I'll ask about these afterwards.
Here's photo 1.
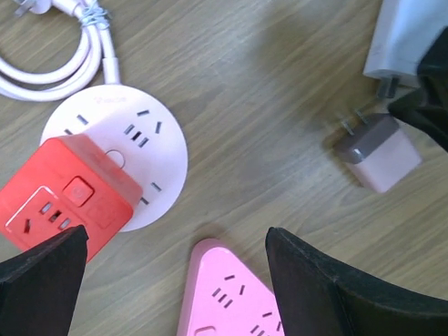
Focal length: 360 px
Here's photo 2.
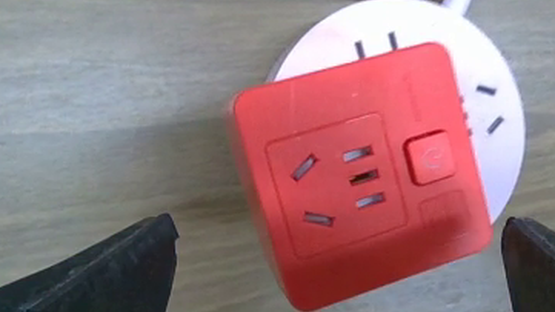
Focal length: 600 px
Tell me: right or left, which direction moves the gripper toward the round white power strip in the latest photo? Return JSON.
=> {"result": "right"}
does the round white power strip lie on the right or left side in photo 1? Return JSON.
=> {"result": "left"}
